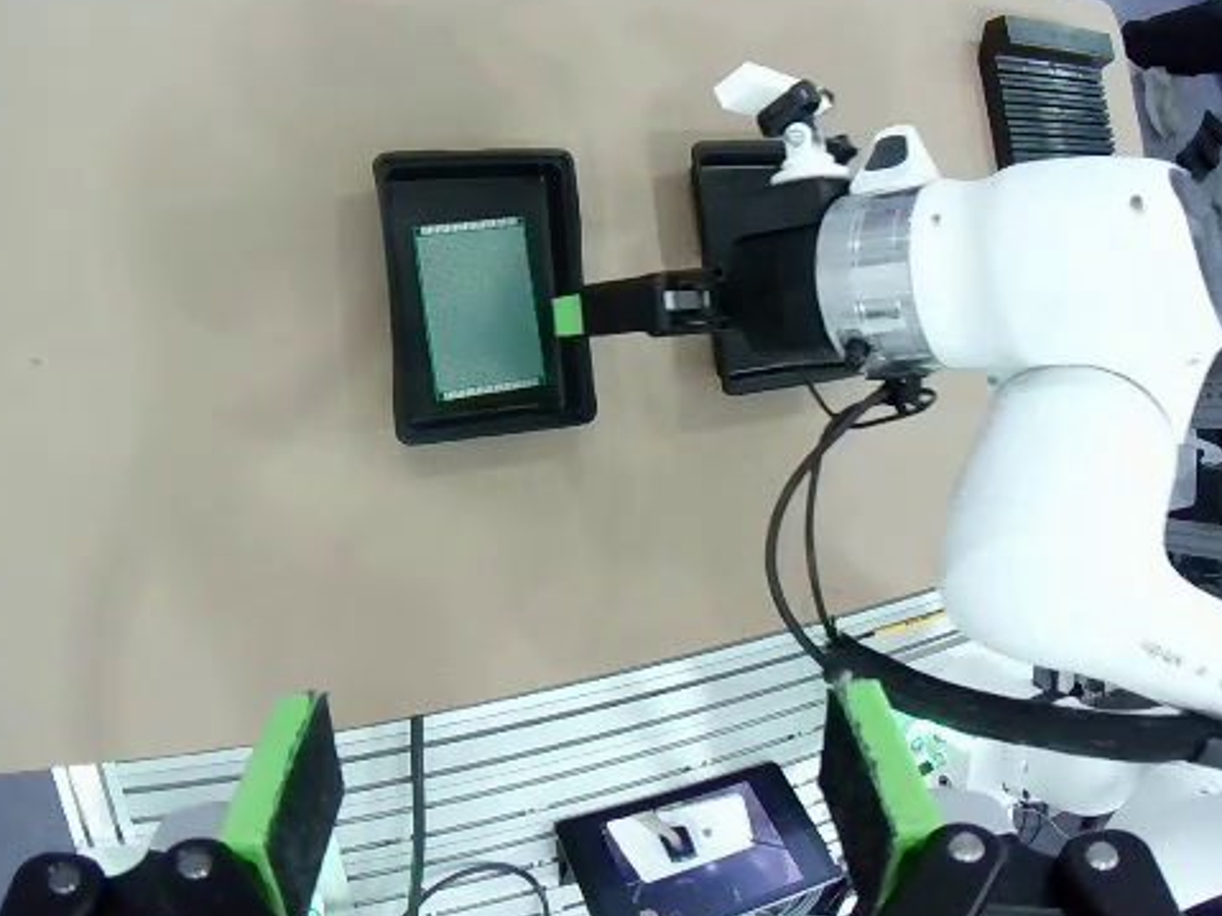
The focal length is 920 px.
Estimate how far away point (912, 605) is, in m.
0.94
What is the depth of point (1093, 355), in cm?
32.9
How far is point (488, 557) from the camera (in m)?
0.64
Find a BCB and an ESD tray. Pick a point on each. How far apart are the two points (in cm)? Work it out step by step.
BCB: at (478, 304), depth ≈ 62.6 cm
ESD tray: at (404, 310), depth ≈ 58.2 cm
Gap across the image ≈ 4.4 cm
Depth gap = 62.6 - 58.2 = 4.4 cm
Distance = √(gap across the image² + depth gap²) = √(4.4² + 4.4²) = 6.2 cm
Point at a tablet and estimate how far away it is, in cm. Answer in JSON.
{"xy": [695, 848], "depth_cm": 80.0}
